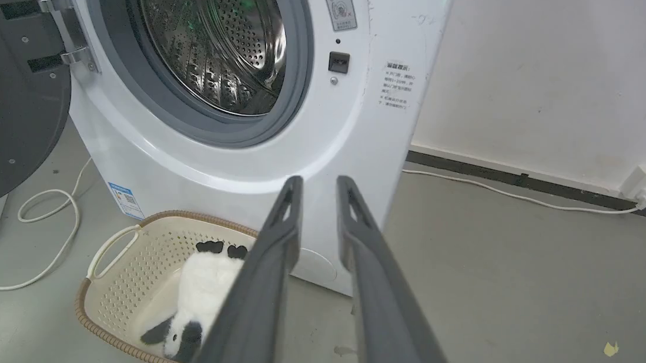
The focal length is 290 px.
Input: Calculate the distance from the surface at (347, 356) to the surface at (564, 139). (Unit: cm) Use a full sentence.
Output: The segment joining the surface at (347, 356) and the surface at (564, 139) has a length of 78.8 cm.
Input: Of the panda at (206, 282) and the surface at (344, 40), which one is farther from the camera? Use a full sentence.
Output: Between the surface at (344, 40) and the panda at (206, 282), the greater distance from the camera belongs to the panda at (206, 282).
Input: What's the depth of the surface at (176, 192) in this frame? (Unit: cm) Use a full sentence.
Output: Measured from the camera, the surface at (176, 192) is 55.9 cm away.
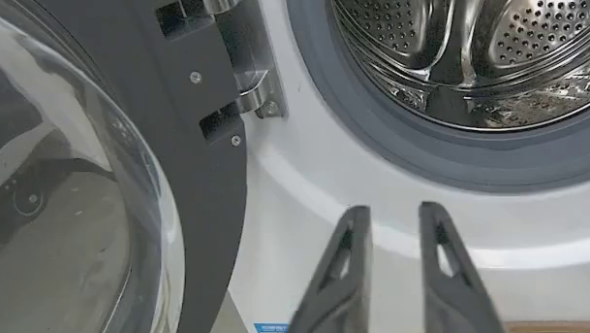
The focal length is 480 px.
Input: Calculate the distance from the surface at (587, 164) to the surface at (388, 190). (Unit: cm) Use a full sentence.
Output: The segment joining the surface at (587, 164) and the surface at (388, 190) has a length of 17.7 cm.
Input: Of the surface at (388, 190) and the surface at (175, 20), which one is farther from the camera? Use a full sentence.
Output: Between the surface at (175, 20) and the surface at (388, 190), the greater distance from the camera belongs to the surface at (388, 190).
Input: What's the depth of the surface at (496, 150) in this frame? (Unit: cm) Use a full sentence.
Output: Measured from the camera, the surface at (496, 150) is 42.8 cm away.
